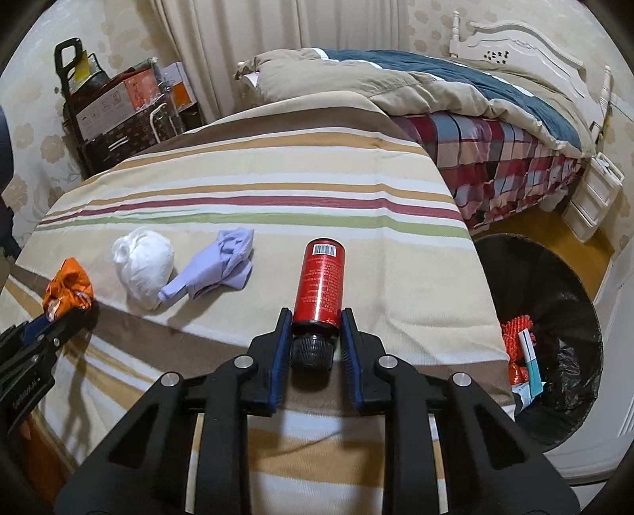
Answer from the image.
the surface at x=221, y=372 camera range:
7.0 cm.
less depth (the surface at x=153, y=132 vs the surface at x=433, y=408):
The surface at x=433, y=408.
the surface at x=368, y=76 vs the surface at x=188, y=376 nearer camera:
The surface at x=188, y=376.
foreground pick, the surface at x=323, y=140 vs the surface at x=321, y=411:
The surface at x=321, y=411.
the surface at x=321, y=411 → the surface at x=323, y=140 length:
25.2 cm.
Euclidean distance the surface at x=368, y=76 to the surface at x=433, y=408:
43.5 cm.
